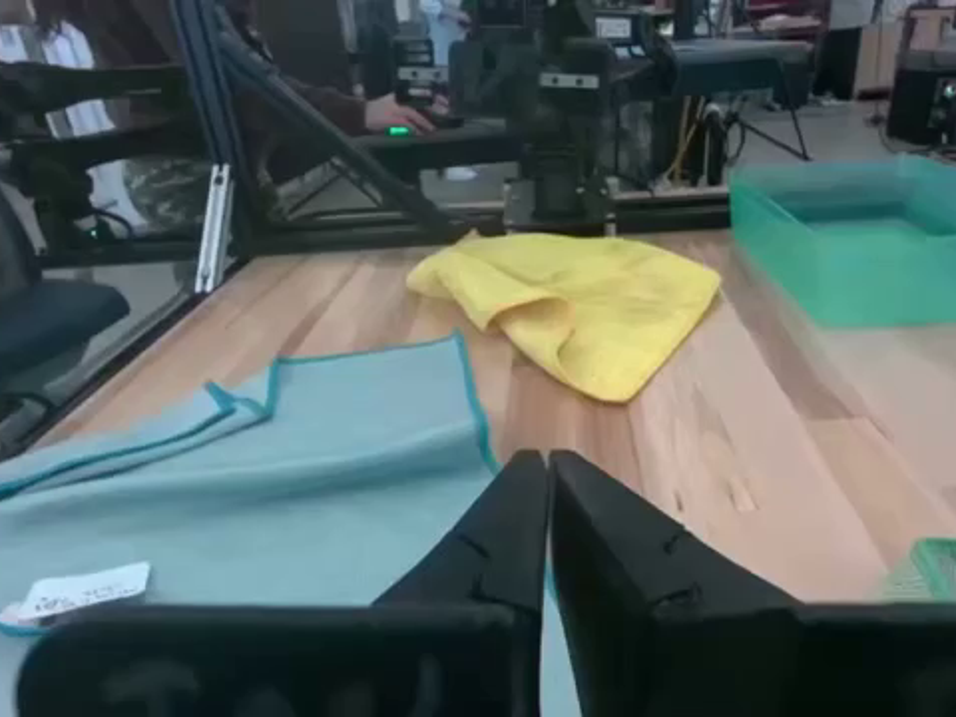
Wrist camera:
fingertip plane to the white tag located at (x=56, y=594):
6.0 in.
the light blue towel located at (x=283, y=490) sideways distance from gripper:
4.8 in left.
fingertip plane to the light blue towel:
8.6 in.
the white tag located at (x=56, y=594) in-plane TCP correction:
8.4 in left; 6.1 in down.
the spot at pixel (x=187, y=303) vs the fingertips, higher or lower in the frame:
Higher.
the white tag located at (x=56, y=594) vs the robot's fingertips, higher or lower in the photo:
Lower.
